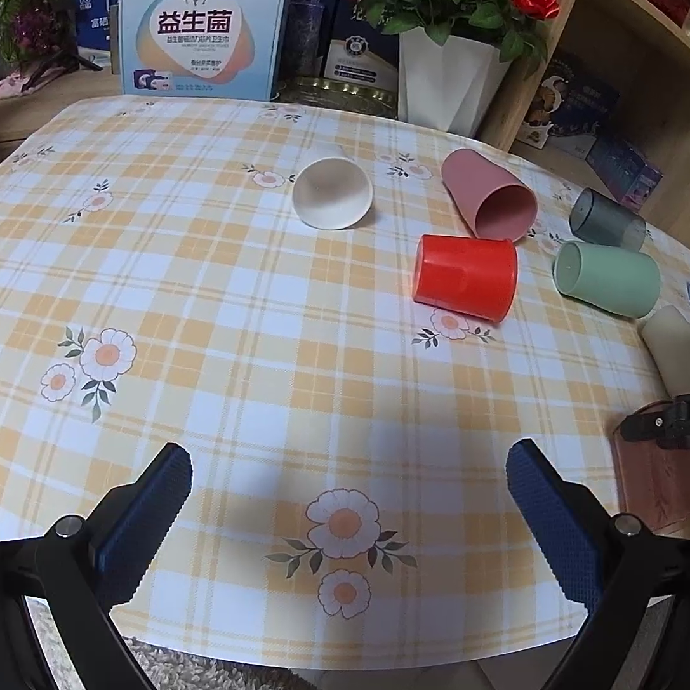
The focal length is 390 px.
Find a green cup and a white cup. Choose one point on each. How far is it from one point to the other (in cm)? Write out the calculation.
Green cup: pixel (607, 278), depth ≈ 31.0 cm
White cup: pixel (332, 193), depth ≈ 31.1 cm
Gap across the image ≈ 26.7 cm
Depth gap = 31.1 - 31.0 = 0.1 cm
Distance = sqrt(gap across the image^2 + depth gap^2) = sqrt(26.7^2 + 0.1^2) = 26.7 cm
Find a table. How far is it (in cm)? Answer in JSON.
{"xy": [235, 355], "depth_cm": 23.6}
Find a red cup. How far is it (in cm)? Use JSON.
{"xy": [465, 278], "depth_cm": 25.8}
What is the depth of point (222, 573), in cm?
15.9
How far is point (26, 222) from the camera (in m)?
0.264
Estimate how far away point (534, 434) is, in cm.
24.5
